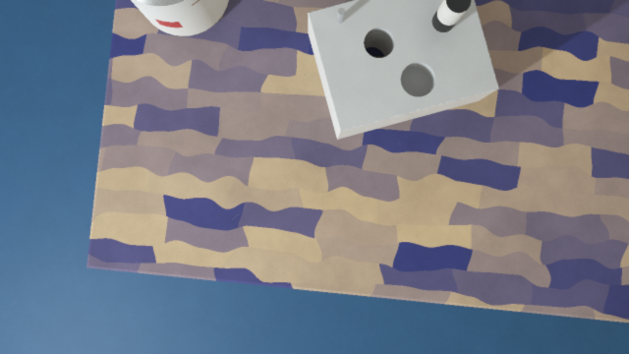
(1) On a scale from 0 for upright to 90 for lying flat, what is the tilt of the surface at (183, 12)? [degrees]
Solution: Approx. 0 deg.
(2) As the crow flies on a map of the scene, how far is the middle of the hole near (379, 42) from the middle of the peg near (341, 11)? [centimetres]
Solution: Approx. 3 cm.
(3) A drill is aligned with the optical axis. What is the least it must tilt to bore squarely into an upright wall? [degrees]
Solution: Approx. 88 deg.
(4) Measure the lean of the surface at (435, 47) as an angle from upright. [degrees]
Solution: Approx. 90 deg.
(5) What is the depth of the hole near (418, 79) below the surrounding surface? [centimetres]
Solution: Approx. 2 cm.
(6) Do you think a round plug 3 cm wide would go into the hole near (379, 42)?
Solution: No.
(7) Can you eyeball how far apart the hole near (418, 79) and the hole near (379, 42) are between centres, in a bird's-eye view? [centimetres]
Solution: Approx. 4 cm.
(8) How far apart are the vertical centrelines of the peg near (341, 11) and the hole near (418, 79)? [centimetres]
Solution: Approx. 7 cm.
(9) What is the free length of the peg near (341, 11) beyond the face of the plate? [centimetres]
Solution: Approx. 3 cm.
